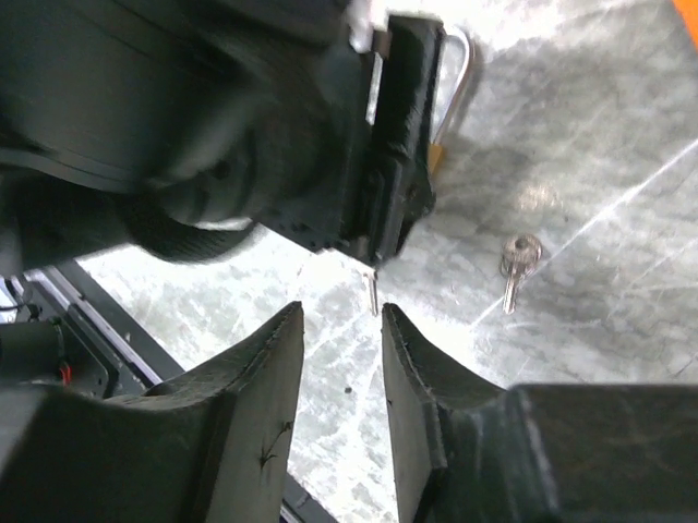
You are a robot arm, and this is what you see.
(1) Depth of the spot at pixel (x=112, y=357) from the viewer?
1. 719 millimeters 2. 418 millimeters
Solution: 2
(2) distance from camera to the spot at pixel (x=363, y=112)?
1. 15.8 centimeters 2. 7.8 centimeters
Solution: 1
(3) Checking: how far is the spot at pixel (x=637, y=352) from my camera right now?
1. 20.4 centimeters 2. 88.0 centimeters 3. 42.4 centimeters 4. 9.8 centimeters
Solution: 1
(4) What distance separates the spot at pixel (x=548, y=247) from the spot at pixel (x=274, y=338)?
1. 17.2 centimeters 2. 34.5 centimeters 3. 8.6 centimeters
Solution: 1
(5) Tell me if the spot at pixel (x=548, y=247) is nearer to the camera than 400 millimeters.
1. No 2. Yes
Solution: 2
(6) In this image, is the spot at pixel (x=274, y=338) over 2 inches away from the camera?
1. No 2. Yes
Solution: 2
